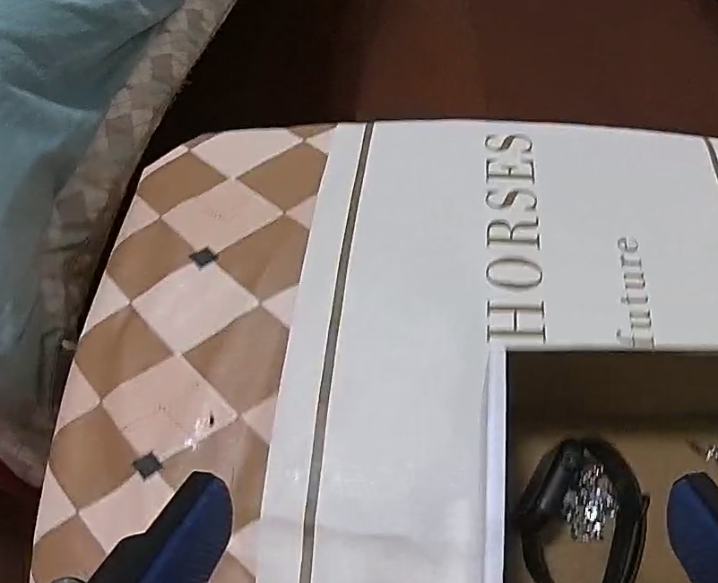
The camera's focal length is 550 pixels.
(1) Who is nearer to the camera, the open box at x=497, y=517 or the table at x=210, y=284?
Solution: The open box is the nearer one.
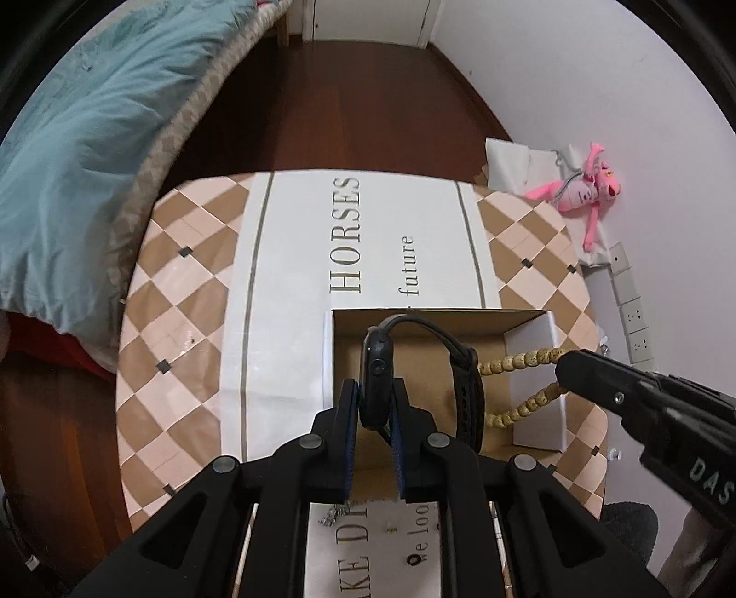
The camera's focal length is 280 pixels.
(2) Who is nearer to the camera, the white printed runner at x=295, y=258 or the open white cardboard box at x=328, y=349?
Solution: The open white cardboard box is the nearer one.
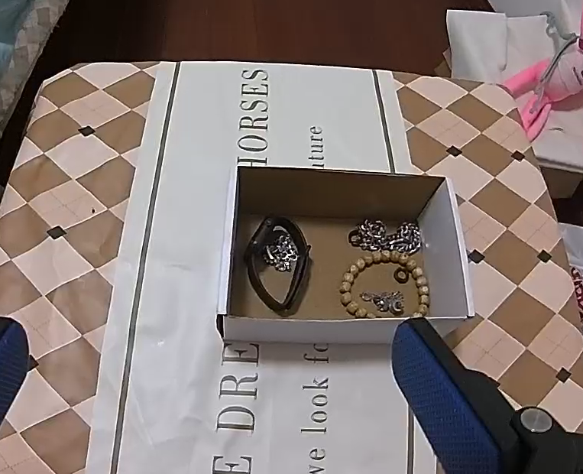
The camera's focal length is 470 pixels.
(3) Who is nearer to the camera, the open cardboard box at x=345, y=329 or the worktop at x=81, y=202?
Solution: The open cardboard box is the nearer one.
